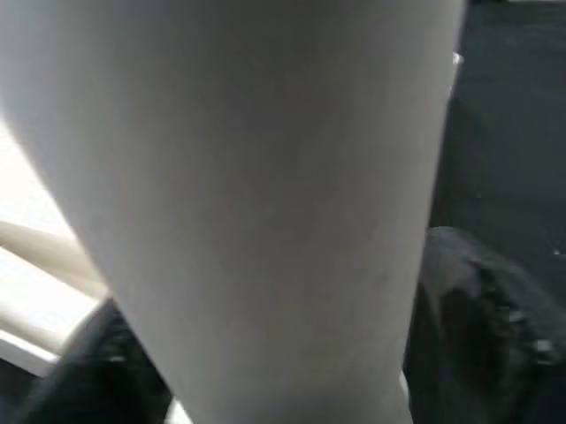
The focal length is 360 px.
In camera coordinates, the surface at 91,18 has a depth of 35 mm.
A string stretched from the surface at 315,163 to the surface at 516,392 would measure 52 mm.
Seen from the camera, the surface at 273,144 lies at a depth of 42 mm.
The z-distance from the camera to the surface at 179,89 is 39 mm.
